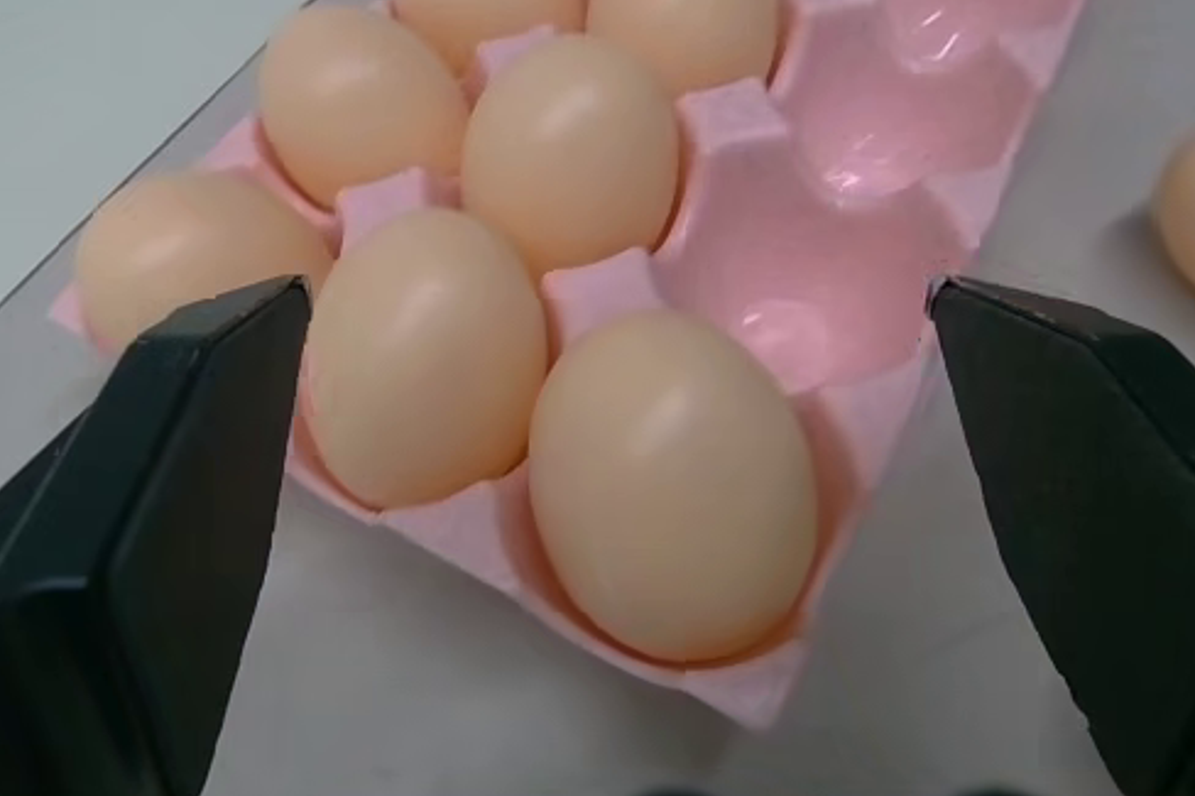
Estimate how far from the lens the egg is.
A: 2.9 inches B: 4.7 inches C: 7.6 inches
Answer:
B: 4.7 inches
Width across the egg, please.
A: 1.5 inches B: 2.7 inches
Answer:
A: 1.5 inches
